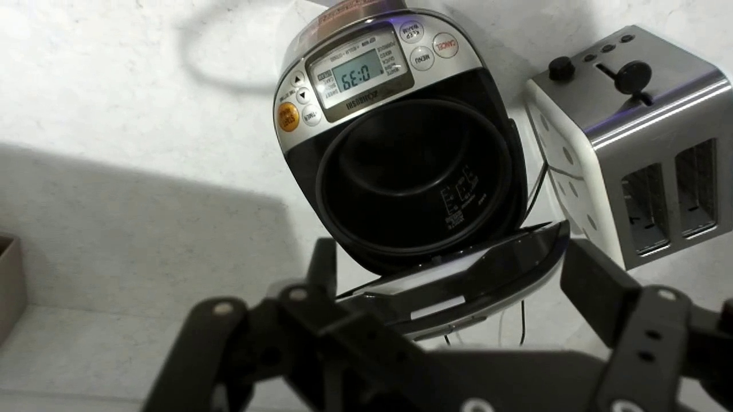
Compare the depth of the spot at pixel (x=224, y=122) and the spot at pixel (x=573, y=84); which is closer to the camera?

Looks like the spot at pixel (x=573, y=84).

